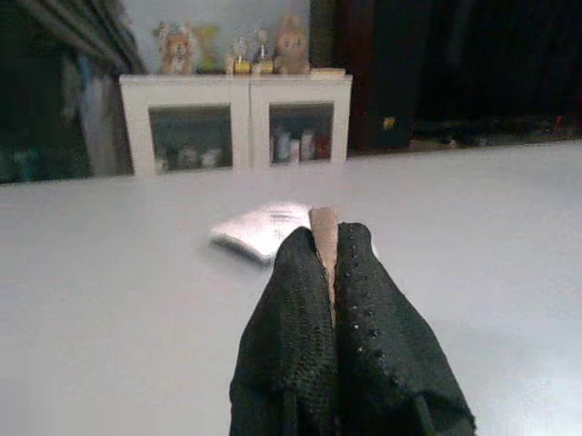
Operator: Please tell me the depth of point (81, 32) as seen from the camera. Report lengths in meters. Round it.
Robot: Its depth is about 1.14 meters.
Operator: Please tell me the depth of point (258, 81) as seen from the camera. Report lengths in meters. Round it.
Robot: Its depth is about 1.11 meters.
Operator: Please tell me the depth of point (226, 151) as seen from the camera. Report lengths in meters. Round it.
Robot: Its depth is about 1.18 meters.
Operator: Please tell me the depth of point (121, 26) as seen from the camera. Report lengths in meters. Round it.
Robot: Its depth is about 1.18 meters.
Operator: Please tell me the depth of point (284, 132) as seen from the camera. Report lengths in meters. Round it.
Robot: Its depth is about 1.27 meters.
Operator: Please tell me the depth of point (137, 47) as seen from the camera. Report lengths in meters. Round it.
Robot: Its depth is about 1.26 meters.
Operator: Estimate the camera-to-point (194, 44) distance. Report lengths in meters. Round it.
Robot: Depth: 1.24 meters.
